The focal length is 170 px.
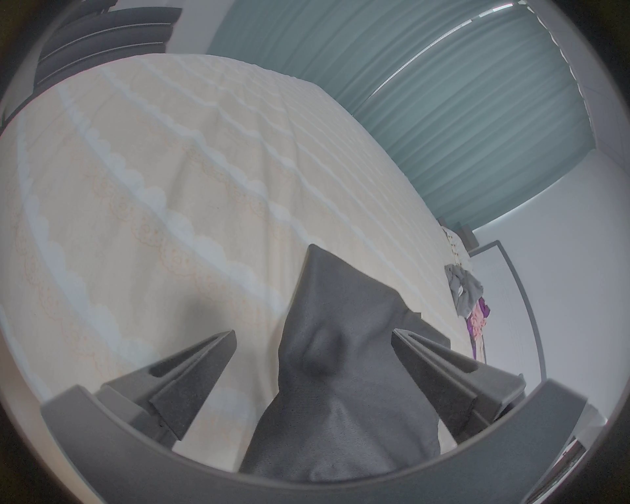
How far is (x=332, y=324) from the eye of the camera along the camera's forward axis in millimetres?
128

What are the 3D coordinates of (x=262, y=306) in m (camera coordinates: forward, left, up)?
(0.112, 0.036, -0.038)

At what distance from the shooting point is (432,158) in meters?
1.164

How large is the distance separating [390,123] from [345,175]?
1.319m

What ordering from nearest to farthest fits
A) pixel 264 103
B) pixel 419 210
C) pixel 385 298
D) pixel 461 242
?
1. pixel 385 298
2. pixel 264 103
3. pixel 419 210
4. pixel 461 242

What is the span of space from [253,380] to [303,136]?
13.60 inches

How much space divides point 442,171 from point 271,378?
1.805 m

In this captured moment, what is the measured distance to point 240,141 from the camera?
164 mm

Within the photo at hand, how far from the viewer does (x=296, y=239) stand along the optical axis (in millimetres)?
158

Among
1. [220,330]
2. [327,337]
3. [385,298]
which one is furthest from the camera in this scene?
[385,298]

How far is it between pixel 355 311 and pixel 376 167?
0.542 meters

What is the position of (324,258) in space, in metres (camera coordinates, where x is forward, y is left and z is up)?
(0.158, -0.010, -0.006)

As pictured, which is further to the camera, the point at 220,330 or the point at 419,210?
the point at 419,210

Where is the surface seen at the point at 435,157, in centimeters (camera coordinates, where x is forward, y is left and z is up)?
(114.9, -104.6, 81.3)

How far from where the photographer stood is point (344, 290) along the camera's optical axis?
0.153m

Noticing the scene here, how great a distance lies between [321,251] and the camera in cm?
16.2

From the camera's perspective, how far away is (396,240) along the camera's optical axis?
337 mm

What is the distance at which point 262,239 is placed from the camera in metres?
0.135

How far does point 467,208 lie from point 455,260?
0.782 metres

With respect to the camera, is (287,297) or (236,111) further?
(236,111)

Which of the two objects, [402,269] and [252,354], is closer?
[252,354]

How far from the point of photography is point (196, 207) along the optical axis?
0.108 metres

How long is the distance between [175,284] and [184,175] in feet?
0.288
